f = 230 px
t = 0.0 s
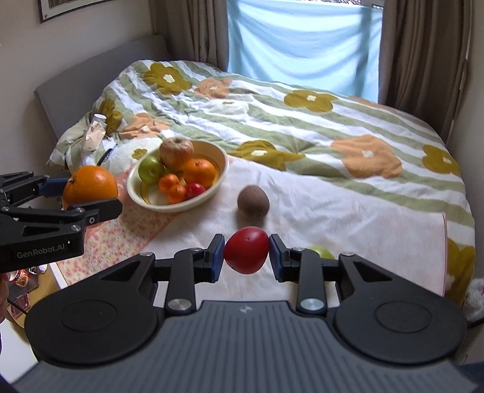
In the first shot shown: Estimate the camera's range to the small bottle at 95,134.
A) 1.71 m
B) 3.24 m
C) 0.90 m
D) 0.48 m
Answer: C
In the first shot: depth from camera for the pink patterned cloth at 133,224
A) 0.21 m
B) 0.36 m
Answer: B
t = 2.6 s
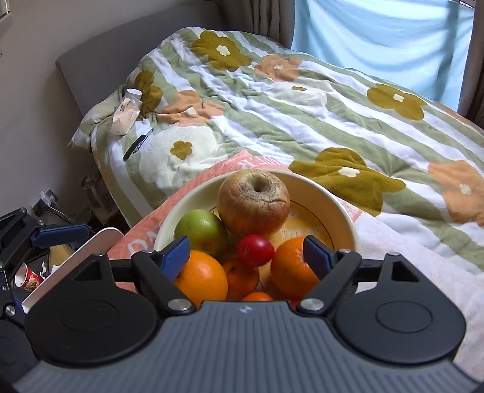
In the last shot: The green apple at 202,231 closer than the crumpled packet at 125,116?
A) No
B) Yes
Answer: B
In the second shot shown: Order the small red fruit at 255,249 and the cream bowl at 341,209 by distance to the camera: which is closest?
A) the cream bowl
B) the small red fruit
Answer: B
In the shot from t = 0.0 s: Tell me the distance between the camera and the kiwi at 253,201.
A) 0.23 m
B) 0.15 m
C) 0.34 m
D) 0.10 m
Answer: C
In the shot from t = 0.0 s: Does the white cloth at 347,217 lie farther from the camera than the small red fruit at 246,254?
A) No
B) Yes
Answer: B
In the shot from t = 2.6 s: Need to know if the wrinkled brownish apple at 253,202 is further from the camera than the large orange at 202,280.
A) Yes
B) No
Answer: A
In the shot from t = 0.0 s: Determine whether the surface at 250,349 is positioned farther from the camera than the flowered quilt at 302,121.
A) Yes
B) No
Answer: B
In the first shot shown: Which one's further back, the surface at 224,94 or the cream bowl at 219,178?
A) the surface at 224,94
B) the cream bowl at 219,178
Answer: A
